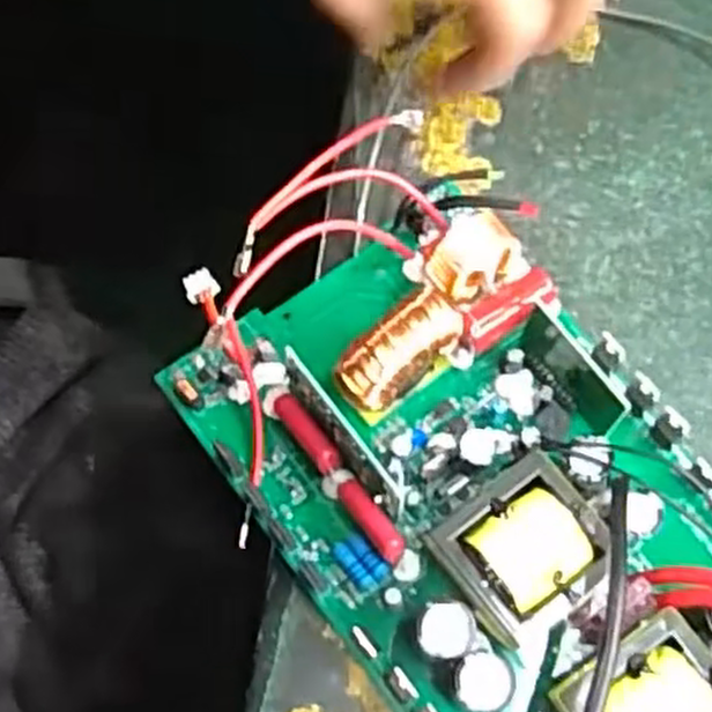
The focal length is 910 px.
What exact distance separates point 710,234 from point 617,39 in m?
0.09

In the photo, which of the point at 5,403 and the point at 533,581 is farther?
the point at 5,403

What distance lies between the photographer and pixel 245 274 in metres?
0.29

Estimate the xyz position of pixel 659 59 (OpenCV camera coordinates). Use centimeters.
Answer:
(11.7, -11.3, 36.1)

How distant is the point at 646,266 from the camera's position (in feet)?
1.08

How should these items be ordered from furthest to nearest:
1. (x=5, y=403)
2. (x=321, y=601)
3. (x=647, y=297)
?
(x=5, y=403), (x=647, y=297), (x=321, y=601)

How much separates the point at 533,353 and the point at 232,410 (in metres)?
0.10

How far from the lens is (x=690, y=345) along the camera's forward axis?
31.8cm

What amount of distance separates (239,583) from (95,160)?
481 mm

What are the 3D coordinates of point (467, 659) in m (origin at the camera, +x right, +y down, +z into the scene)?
(0.032, 0.087, 0.249)

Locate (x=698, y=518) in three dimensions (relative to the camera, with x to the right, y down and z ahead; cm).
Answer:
(11.3, 5.3, 28.9)

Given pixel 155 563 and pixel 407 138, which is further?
pixel 155 563

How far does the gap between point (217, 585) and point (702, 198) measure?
25.4 cm

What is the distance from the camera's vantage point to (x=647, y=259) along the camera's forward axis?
0.33m

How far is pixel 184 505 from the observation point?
1.262 feet

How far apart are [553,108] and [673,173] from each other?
5.2 cm

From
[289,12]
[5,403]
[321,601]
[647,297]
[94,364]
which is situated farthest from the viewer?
[289,12]

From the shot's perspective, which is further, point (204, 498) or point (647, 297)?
point (204, 498)

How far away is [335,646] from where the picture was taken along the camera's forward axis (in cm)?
28.4

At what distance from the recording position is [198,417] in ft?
1.02

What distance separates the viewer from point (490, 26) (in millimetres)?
306

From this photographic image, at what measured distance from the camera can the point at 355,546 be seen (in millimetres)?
289

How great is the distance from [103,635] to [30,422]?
0.10m
